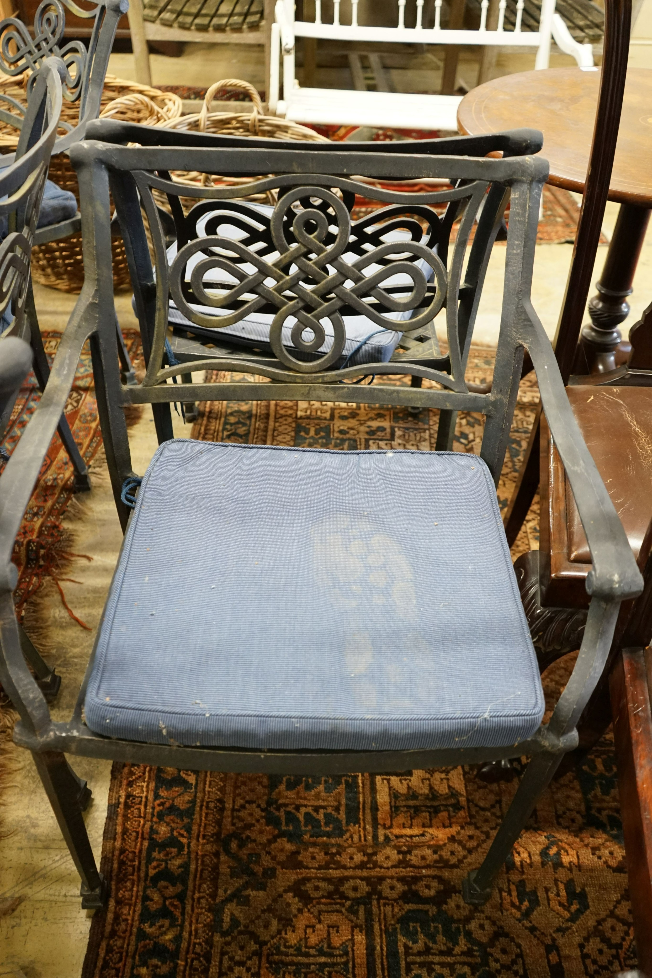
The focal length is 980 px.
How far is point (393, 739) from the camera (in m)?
1.027
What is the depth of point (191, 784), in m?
1.430
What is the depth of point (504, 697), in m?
1.041
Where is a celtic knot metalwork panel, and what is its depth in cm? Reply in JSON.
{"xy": [310, 270], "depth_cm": 119.8}
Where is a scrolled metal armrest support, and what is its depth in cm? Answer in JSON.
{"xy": [582, 479], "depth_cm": 104.6}
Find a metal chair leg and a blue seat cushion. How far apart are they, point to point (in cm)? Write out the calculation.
Metal chair leg: pixel (43, 380), depth ≈ 174.3 cm
Blue seat cushion: pixel (316, 603), depth ≈ 110.5 cm
Difference in the image plane ≈ 58.9 cm
Depth difference = 174.3 - 110.5 = 63.8 cm
Distance = √(difference in the image plane² + depth difference²) = √(58.9² + 63.8²) = 86.8 cm
